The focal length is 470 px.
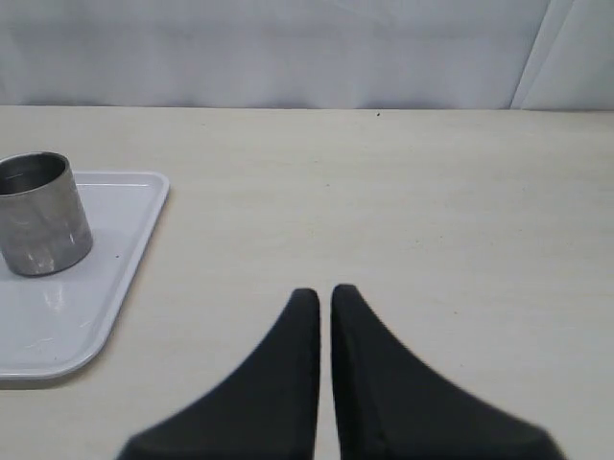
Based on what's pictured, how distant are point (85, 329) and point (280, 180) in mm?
266

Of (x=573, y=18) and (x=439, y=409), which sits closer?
(x=439, y=409)

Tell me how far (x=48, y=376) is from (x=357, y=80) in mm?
548

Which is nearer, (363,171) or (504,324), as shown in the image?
(504,324)

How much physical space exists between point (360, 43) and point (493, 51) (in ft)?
0.63

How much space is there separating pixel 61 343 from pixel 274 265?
0.18 m

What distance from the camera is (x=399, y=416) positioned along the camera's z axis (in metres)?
0.07

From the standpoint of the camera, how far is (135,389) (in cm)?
33.3

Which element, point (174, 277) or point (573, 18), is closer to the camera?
point (174, 277)

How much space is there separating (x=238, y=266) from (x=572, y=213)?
0.36m

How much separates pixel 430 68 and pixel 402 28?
7.5cm

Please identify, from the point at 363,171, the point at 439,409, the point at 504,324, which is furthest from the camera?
the point at 363,171

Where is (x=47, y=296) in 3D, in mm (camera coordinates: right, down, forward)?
(-219, 75, 403)

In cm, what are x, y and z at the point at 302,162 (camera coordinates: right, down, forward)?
(-0.4, -5.8, 59.8)

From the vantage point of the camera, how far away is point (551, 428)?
12.38 inches

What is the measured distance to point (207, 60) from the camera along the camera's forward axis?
2.291ft

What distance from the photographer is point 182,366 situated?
348mm

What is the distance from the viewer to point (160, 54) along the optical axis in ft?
2.28

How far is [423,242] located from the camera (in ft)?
1.53

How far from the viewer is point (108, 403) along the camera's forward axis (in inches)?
12.74

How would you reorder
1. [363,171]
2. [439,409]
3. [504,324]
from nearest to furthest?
[439,409] < [504,324] < [363,171]

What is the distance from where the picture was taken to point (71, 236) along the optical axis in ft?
1.41

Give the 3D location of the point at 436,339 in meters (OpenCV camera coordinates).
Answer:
(0.101, 0.103, 0.370)
